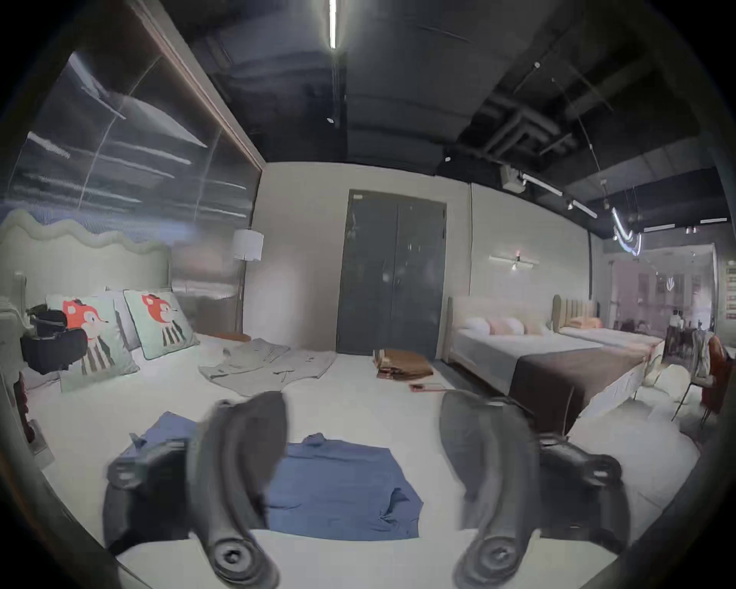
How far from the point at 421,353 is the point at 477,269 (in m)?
1.525

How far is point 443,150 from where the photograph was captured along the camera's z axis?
2.090 m

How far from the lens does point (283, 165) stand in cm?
278.9

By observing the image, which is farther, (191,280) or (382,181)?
(382,181)

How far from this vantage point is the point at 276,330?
9.179 ft

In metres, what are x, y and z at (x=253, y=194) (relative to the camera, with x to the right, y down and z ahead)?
(-1.673, -1.478, 2.676)

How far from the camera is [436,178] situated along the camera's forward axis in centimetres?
297.1

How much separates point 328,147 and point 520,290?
3877 mm

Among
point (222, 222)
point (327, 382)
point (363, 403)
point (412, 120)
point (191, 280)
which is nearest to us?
point (363, 403)

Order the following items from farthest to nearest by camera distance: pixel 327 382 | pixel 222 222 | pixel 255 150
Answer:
1. pixel 255 150
2. pixel 222 222
3. pixel 327 382

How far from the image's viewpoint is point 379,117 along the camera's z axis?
1.836 meters

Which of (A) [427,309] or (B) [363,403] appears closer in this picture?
(B) [363,403]

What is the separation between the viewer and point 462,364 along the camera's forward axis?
2452 mm

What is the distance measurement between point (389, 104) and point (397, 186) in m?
1.366

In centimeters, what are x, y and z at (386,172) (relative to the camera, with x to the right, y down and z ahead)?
(28.1, -182.4, 290.3)

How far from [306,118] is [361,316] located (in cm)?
333.0

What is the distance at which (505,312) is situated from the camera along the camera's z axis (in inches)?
112.61

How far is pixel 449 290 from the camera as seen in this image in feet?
9.965

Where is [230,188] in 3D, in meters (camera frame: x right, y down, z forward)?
(-1.652, -1.292, 2.086)

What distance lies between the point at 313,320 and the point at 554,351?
112.24 inches

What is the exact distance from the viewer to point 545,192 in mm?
2848

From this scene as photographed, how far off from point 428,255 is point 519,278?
1.720 m

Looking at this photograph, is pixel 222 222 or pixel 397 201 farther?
pixel 397 201
